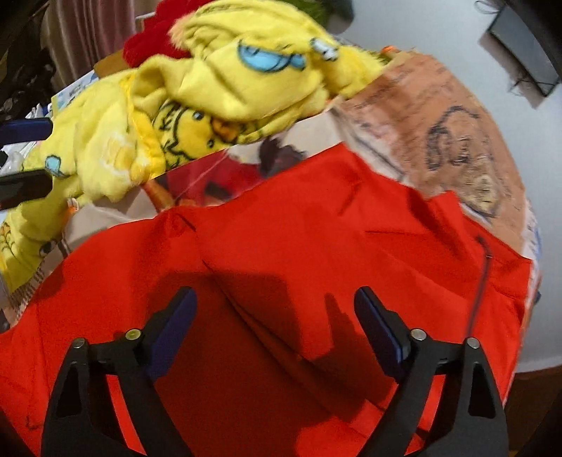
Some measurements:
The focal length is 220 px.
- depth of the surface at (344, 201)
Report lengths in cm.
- ~21.4 cm
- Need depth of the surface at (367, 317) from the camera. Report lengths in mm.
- ~90 mm
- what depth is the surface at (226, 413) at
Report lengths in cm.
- ~8.9 cm
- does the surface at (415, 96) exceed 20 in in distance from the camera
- no
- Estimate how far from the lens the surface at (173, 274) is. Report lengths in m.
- ~0.138 m
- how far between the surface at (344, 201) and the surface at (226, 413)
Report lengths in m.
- ~0.209 m
